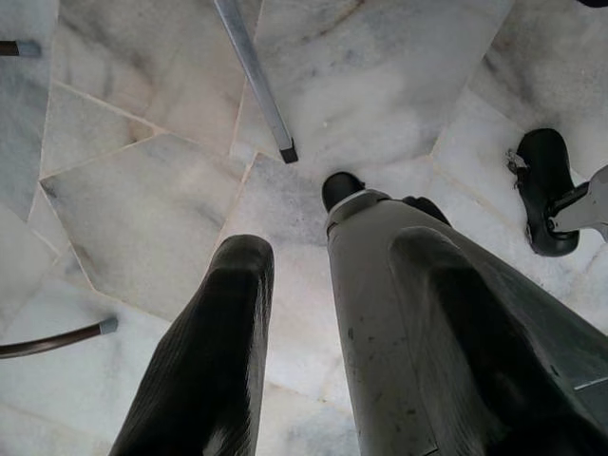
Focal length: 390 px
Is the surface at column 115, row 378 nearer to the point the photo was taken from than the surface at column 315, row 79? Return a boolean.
false
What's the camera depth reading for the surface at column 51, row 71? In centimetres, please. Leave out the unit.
61.4
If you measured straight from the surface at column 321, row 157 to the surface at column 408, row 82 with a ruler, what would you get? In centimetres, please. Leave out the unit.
17.5
